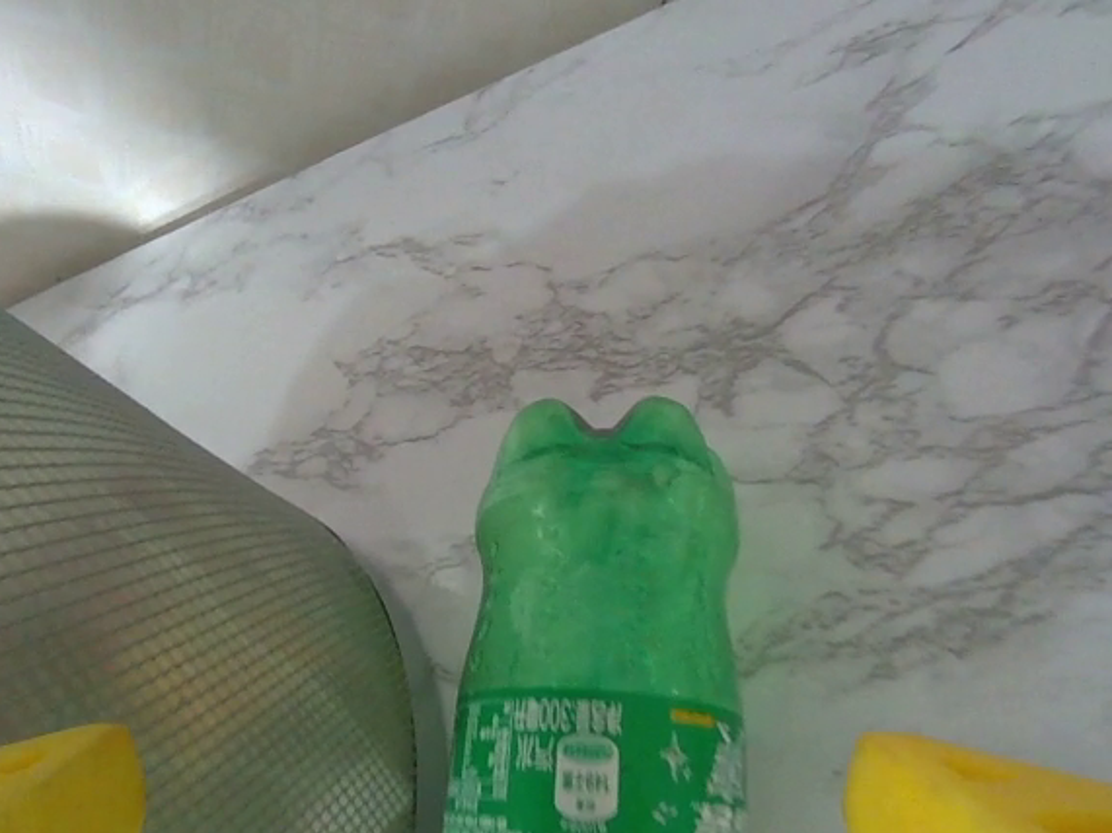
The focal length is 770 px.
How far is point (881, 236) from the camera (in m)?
0.218
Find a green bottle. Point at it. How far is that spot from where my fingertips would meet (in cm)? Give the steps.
Where the fingertips would meet: at (493, 769), depth ≈ 9.3 cm
Green bottle: at (594, 662), depth ≈ 14.3 cm
Forward = object depth − fingertip depth = 14.3 − 9.3 = 5.0 cm
Right of the fingertips ≈ 1.9 cm
Down from the fingertips ≈ -0.1 cm
Total distance = √(forward² + right² + down²) = √(5.0² + 1.9² + (-0.1)²) = 5.3 cm
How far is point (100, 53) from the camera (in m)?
0.338
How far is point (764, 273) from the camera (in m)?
0.231
